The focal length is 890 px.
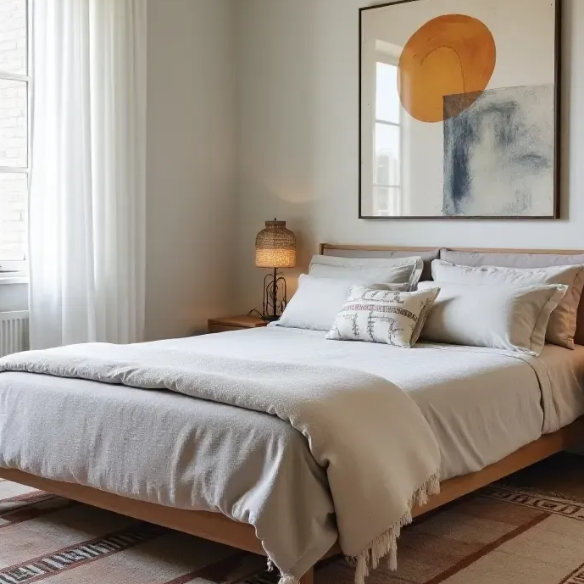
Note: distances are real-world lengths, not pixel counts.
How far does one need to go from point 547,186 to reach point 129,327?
2.20 m

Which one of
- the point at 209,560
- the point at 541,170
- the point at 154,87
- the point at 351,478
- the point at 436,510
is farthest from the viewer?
the point at 154,87

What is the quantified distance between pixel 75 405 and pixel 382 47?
8.81ft

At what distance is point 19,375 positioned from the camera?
314 centimetres

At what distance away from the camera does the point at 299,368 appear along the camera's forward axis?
279cm

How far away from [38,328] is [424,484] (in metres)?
2.34

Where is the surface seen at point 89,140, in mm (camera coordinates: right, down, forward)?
(-1003, -751, 4379)

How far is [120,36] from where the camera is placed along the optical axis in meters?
4.52

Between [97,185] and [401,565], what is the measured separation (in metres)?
2.53

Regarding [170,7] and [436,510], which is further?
[170,7]

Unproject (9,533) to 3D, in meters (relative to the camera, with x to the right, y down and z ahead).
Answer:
(-0.95, 0.81, 3.04)

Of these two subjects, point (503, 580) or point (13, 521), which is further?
point (13, 521)

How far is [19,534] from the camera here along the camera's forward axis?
3.03 meters

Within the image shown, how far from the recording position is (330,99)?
193 inches

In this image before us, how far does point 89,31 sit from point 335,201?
158 centimetres

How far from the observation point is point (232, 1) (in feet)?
17.4

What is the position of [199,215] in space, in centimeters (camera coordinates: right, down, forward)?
(-54, -45, 520)

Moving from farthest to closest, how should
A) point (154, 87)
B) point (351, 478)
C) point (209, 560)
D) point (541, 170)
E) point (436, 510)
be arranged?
point (154, 87)
point (541, 170)
point (436, 510)
point (209, 560)
point (351, 478)

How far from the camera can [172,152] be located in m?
5.00

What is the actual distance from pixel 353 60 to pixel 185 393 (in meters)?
2.73

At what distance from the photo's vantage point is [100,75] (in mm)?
4442

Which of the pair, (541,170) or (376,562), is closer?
(376,562)

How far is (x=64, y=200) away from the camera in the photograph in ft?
14.1
